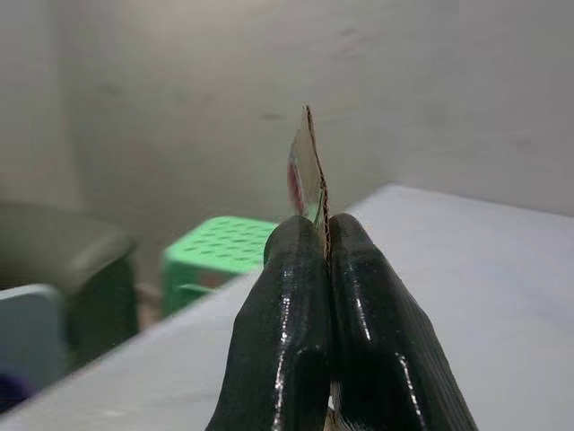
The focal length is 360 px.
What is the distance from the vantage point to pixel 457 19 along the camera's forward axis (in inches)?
31.02

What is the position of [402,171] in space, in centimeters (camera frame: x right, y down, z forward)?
(27.4, -9.3, 86.4)

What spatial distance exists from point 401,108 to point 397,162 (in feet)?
0.41

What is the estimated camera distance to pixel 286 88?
0.94 metres

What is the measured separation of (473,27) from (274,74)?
0.47 m

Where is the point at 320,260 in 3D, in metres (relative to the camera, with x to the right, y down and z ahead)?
(0.007, 0.010, 0.072)

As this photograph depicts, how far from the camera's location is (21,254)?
888 mm

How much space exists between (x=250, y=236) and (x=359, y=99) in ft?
1.36

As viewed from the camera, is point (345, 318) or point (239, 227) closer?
point (345, 318)

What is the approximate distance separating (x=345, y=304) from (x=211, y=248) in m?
0.79

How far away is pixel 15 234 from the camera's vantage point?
0.94 m

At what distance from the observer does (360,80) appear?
844 millimetres

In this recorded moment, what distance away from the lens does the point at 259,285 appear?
6.8 centimetres

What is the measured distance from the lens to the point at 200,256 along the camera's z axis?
2.616 ft

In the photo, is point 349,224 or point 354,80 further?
point 354,80

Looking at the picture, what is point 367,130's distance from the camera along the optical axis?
34.21 inches

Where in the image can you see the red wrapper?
(305, 171)

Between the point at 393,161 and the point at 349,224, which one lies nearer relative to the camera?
the point at 349,224
